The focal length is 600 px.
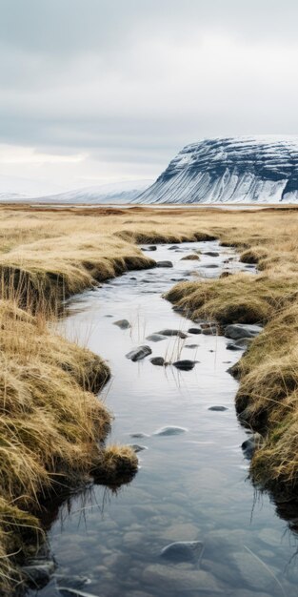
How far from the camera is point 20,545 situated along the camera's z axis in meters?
5.96

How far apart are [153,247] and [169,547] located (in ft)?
112

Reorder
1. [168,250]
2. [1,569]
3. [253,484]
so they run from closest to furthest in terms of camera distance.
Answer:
[1,569]
[253,484]
[168,250]

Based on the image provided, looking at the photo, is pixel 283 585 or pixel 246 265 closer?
pixel 283 585

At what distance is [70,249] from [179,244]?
47.3 feet

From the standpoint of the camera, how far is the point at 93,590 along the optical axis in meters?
5.50

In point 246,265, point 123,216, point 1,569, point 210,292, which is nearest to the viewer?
point 1,569

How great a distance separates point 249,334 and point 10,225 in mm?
34912

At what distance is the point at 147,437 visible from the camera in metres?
8.90

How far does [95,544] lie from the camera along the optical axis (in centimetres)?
623

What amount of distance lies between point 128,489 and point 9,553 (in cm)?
197

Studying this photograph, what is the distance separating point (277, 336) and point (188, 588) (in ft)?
26.2

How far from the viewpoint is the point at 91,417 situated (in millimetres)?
8844

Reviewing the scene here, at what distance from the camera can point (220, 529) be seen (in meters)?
6.47

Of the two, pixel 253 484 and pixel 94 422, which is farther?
pixel 94 422

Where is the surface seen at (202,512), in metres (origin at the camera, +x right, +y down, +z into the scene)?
(0.60, 2.41, 6.82)

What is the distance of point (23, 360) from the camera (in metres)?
9.26

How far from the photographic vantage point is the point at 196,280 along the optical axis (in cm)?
2208

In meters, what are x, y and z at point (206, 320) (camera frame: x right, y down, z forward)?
(1.65, 0.65, 17.48)

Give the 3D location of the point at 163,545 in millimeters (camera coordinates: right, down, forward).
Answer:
(146, 2518, 6164)

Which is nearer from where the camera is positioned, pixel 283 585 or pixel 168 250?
pixel 283 585

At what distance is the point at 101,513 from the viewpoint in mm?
6871

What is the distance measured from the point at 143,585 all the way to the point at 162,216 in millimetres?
74396
